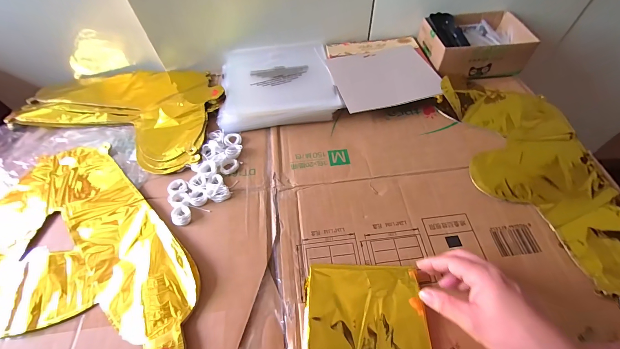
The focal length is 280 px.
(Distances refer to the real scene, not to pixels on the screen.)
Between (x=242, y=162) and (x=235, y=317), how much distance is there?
0.237 m

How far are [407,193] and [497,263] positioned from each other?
0.474ft

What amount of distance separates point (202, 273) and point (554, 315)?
1.436ft

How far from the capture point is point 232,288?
0.353 metres

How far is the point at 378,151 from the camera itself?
468mm

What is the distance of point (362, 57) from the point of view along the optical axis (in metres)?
0.583

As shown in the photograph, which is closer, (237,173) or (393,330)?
(393,330)

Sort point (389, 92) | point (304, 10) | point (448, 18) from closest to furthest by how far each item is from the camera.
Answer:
point (389, 92)
point (448, 18)
point (304, 10)

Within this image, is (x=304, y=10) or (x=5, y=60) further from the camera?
(x=5, y=60)

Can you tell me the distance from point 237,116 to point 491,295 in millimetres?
434

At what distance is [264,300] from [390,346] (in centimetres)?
15.6

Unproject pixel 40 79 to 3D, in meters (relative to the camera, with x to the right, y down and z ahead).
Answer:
(-0.792, -0.279, 0.810)

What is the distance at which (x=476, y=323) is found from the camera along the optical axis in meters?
0.253

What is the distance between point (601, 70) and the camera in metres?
0.949

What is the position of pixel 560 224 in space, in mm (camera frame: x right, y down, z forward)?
(347, 69, 382)

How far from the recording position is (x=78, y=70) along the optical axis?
0.675 metres

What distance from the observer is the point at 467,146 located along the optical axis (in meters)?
0.464

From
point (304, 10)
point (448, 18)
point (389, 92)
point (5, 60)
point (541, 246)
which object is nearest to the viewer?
point (541, 246)

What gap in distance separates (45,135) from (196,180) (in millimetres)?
364

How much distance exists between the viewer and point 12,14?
0.734m

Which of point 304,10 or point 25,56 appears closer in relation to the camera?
point 304,10

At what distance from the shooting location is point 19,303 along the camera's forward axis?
35.3cm

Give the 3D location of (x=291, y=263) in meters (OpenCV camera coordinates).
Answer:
(-0.025, 0.119, 0.368)
